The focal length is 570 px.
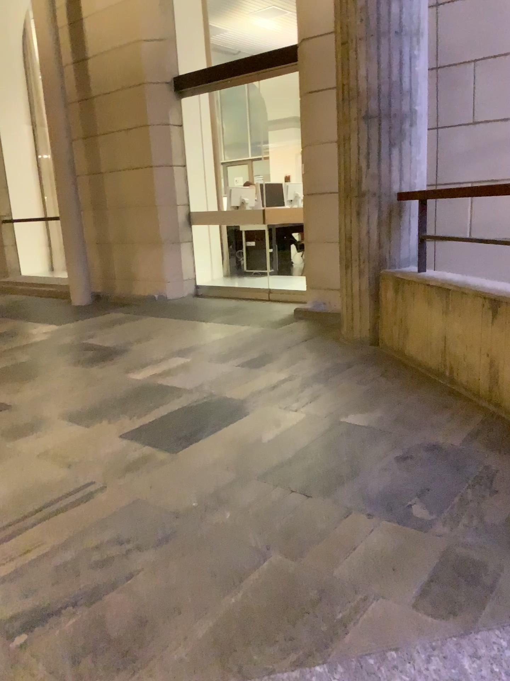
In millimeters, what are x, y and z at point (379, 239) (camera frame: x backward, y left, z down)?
(-3398, -757, -561)

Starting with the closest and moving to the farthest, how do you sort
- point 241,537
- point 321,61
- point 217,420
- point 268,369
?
point 241,537 < point 217,420 < point 268,369 < point 321,61

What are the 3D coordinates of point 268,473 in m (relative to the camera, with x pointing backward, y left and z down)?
(-1.98, -0.05, 0.49)

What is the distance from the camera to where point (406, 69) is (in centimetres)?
328

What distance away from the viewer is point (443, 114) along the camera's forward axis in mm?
3936

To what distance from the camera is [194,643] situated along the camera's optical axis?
1.22 metres

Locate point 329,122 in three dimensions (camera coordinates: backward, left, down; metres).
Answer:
(-4.23, -0.57, -1.57)

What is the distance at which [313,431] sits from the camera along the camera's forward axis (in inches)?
91.5

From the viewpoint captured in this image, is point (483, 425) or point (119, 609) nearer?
point (119, 609)

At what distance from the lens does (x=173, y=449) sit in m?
2.22

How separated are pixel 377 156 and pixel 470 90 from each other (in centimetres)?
107

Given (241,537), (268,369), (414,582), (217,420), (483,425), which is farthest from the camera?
(268,369)

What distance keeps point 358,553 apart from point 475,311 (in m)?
1.43

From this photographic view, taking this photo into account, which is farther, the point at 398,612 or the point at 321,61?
the point at 321,61

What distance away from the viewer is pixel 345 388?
2.82 meters

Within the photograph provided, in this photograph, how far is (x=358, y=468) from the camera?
78.1 inches

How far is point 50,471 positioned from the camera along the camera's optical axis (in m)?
2.09

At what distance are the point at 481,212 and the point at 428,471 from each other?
235 centimetres

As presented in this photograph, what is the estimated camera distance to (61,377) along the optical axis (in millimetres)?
3285

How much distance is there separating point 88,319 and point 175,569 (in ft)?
12.3

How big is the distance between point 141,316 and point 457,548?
12.5 feet

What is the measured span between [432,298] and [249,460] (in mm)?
1367

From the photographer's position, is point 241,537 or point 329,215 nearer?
point 241,537
